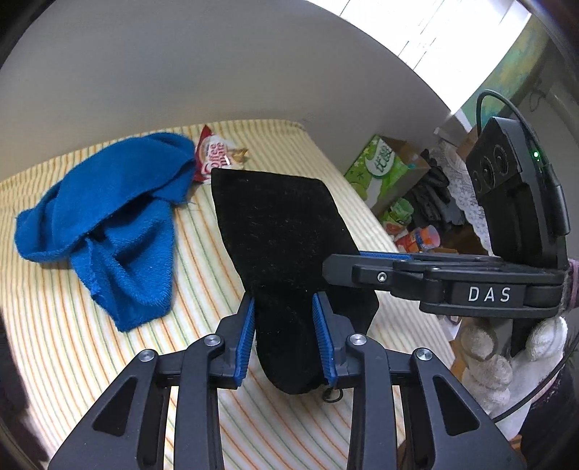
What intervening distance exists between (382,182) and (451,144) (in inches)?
22.63

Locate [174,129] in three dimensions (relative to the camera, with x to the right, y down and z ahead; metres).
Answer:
(-0.127, -0.127, 0.210)

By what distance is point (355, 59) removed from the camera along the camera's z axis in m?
0.234

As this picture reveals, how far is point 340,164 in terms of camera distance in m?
0.495

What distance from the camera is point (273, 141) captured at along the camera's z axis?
0.261 m

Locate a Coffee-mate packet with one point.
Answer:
[214,162]

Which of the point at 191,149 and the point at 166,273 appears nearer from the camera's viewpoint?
the point at 166,273

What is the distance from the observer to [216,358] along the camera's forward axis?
0.068 meters

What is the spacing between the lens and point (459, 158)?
0.635 metres

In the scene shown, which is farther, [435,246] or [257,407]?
[435,246]

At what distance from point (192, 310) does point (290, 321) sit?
0.238 feet

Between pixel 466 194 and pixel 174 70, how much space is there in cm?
96.5

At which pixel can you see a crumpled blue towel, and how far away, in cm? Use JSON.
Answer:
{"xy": [108, 213], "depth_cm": 11.1}

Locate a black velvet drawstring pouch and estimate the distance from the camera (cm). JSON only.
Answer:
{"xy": [278, 238], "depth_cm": 12.1}

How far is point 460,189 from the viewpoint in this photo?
670mm

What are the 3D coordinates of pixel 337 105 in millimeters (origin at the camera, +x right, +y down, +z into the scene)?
(87, -224, 313)

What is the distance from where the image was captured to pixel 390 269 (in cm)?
10.0

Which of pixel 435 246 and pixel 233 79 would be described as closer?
pixel 233 79

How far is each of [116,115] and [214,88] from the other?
11.2cm

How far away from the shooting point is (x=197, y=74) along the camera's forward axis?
0.169 m

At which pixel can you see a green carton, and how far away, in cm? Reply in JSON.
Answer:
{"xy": [380, 169], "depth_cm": 46.9}
